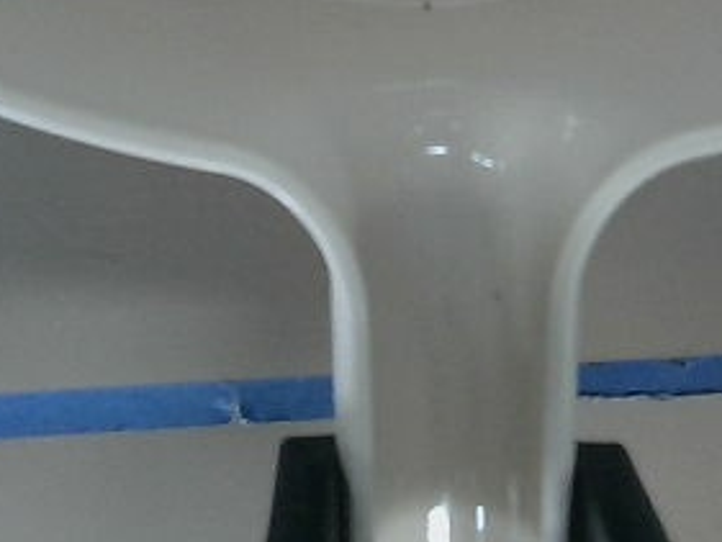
The spot at pixel 250,237 has a depth from the camera of 21.3cm.
The spot at pixel 55,324 has a depth from the camera of 21.6cm.
The spot at pixel 129,427 has a depth from the camera of 22.4cm.
The spot at pixel 602,132 has a depth from the camera of 15.6cm.
The spot at pixel 16,366 has a depth from the camera of 21.8cm.
The spot at pixel 147,222 has a depth from the camera of 21.1cm.
The spot at pixel 16,366 lies at a distance from the spot at pixel 147,222 of about 3.7cm.
The range from the camera to the spot at pixel 258,75 is 16.7cm.
